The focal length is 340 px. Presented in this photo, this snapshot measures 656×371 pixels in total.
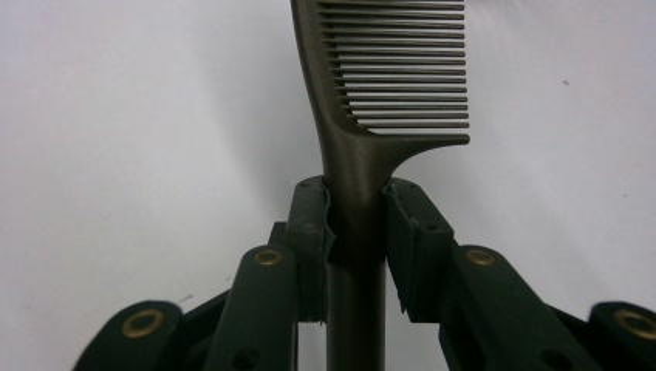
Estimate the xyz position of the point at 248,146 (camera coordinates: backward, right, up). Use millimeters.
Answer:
(-156, -37, 18)

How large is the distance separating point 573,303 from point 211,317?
0.535ft

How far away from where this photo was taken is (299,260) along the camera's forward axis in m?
0.065

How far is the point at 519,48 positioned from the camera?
0.573ft

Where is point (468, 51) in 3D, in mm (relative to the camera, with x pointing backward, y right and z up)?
(-172, 72, 69)

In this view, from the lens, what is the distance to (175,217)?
148 mm

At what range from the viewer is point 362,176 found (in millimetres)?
77

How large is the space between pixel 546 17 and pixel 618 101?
0.057 meters

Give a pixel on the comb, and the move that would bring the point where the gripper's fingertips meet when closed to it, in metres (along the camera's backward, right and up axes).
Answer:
(387, 85), offset (0.033, 0.005, 0.030)

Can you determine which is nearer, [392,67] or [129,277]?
[392,67]

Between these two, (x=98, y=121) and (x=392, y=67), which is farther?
(x=98, y=121)

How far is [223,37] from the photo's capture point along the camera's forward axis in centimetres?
16.5

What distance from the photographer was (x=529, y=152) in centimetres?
16.4

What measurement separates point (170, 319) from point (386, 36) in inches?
2.87

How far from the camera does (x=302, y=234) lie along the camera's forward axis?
64 mm

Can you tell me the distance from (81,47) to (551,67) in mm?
235

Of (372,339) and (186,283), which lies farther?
(186,283)

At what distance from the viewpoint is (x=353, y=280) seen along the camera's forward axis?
0.080 meters
